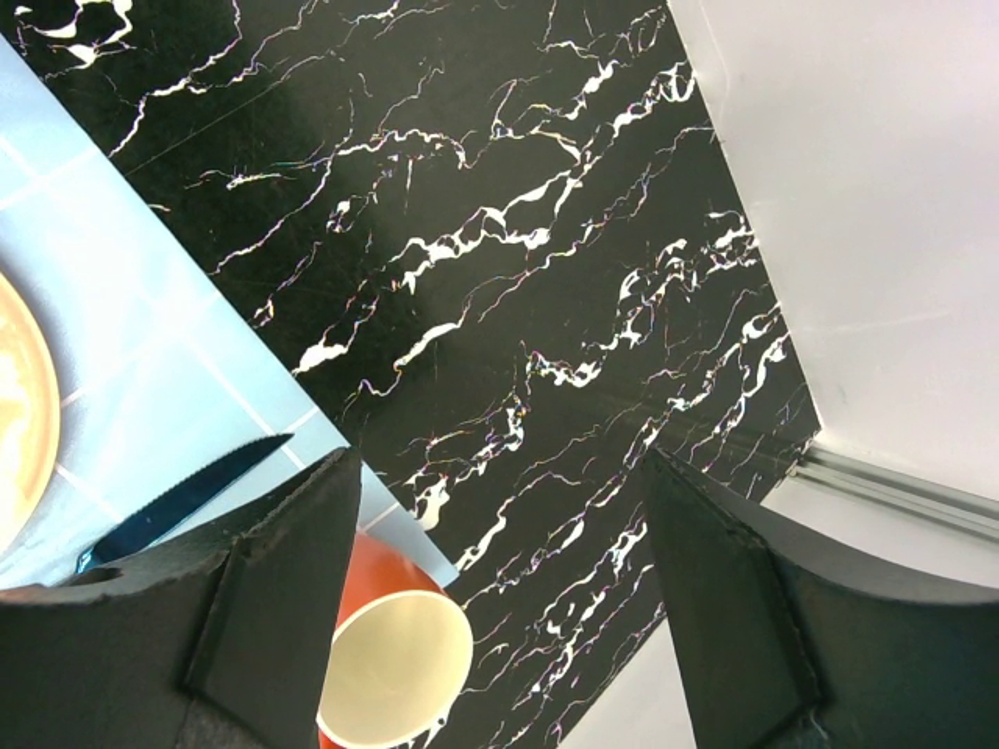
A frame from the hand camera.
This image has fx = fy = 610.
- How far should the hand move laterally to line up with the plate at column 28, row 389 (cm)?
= left by 21.3
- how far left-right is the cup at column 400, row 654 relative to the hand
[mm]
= left by 56
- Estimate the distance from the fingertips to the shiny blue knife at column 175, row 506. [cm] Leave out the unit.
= 25.0
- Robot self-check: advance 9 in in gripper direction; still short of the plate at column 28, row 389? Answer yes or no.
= No
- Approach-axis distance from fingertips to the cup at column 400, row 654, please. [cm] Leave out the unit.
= 2.0
